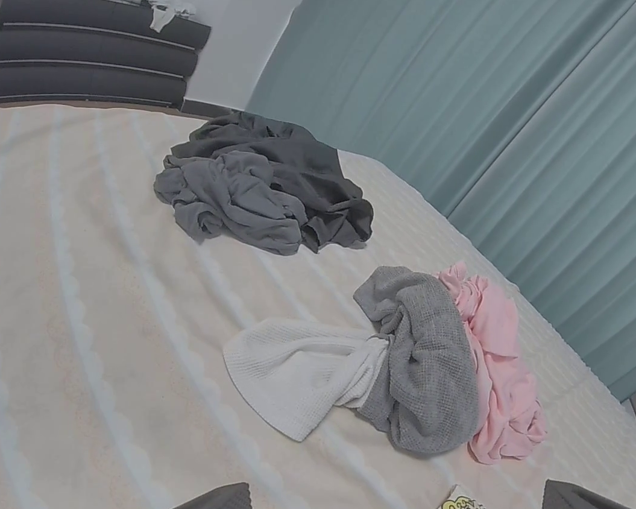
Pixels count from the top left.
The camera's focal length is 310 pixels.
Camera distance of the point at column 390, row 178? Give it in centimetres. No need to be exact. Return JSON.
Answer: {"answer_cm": 121}
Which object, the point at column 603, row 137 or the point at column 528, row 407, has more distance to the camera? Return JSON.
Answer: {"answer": "point at column 603, row 137"}
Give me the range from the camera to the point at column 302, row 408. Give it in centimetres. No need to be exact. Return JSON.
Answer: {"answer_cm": 25}
